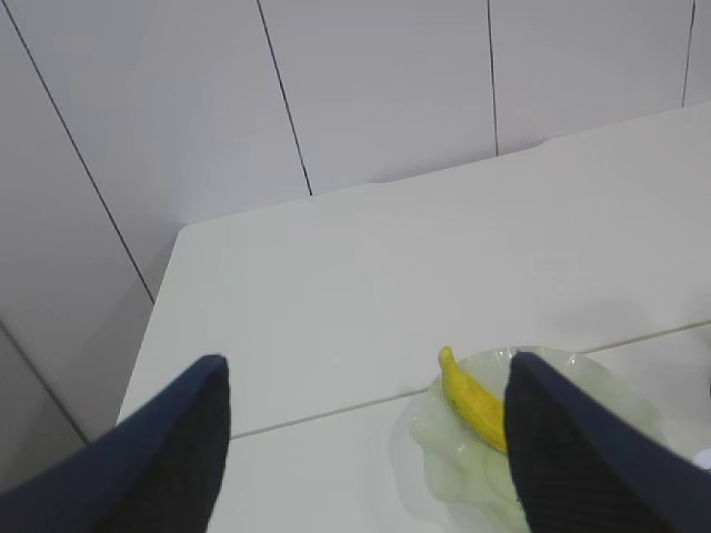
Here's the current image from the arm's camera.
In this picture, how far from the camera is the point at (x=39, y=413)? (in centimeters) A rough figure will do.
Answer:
It's roughly 131 cm from the lens.
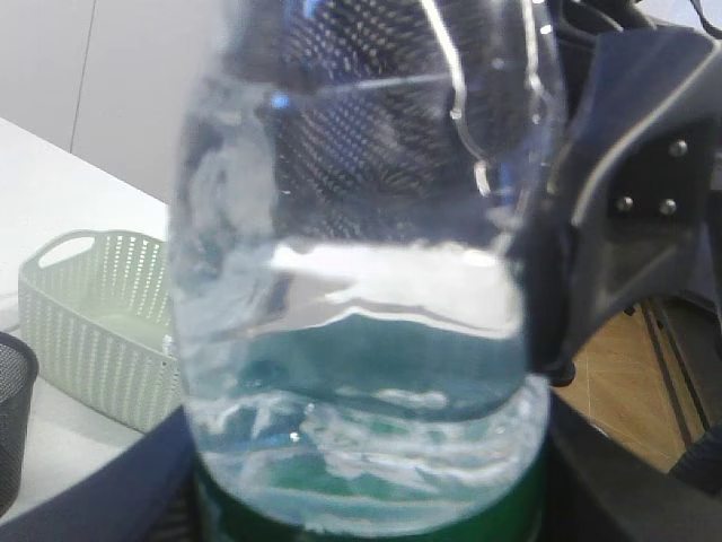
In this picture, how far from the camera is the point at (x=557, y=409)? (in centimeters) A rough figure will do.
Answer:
It's roughly 9 cm from the lens.
